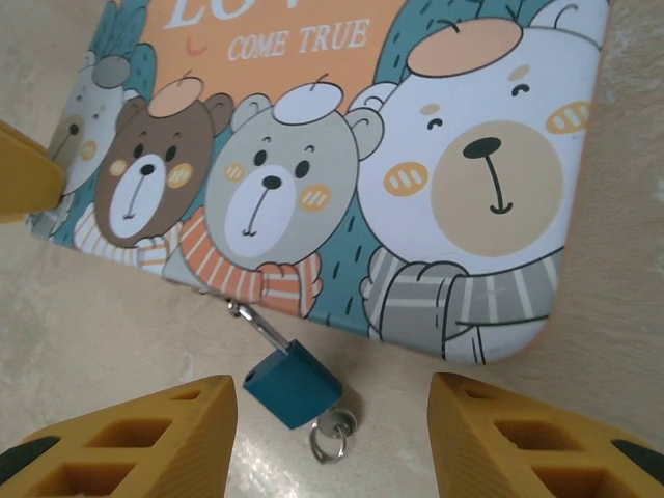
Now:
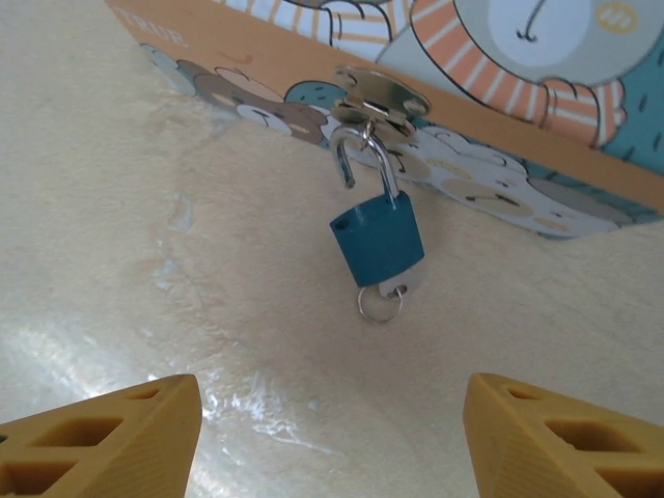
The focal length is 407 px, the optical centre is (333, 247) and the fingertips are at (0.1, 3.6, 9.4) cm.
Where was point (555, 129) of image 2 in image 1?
[271, 307]
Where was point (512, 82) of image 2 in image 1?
[238, 274]
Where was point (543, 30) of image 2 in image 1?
[260, 225]
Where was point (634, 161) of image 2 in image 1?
[333, 324]
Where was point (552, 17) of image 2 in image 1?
[268, 211]
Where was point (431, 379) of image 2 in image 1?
out of view
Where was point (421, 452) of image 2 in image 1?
out of view
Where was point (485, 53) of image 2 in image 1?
[221, 254]
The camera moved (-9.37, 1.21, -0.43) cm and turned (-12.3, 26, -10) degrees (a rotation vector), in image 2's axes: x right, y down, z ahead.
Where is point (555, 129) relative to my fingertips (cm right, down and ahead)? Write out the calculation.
Same point in image 1: (271, 307)
Lens distortion: small
Without the rotation = (271, 307) rotated by (12.3, -26, 10) degrees = (49, 189)
Parallax in x = 49 − 555 = -506 px
Pixels from centre = 49 − 333 = -284 px
Depth = (focal length × move right − pixels from centre × move ahead) ÷ parallax = (407 × (-9.37) − (-284) × (-0.43)) ÷ (-506) = (-3813.59 − 122.12) ÷ (-506) = -3935.71 ÷ (-506) = 7.8 cm
Right of the camera = (x − centre x) × depth ÷ focal length = (555 − 333) × 7.8 ÷ 407 = 4.3 cm
Down from the camera = (y − centre y) × depth ÷ focal length = (129 − 247) × 7.8 ÷ 407 = -2.3 cm
From the fingertips = (right, down, depth) − fingertips = (4.3, -2.3, 7.8) − (0.1, 3.6, 9.4) = (4.2, -5.9, -1.6) cm
Between the fingers? no
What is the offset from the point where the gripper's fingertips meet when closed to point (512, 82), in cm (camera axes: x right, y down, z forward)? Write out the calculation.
Same point in image 1: (238, 274)
Lens distortion: small
Without the rotation = (238, 274) rotated by (12.3, -26, 10) degrees = (3, 139)
Parallax in x = 3 − 512 = -509 px
Pixels from centre = 3 − 333 = -330 px
Depth = (focal length × move right − pixels from centre × move ahead) ÷ parallax = (407 × (-9.37) − (-330) × (-0.43)) ÷ (-509) = (-3813.59 − 141.9) ÷ (-509) = -3955.49 ÷ (-509) = 7.8 cm
Right of the camera = (x − centre x) × depth ÷ focal length = (512 − 333) × 7.8 ÷ 407 = 3.4 cm
Down from the camera = (y − centre y) × depth ÷ focal length = (82 − 247) × 7.8 ÷ 407 = -3.2 cm
From the fingertips = (right, down, depth) − fingertips = (3.4, -3.2, 7.8) − (0.1, 3.6, 9.4) = (3.3, -6.8, -1.6) cm
Between the fingers? no
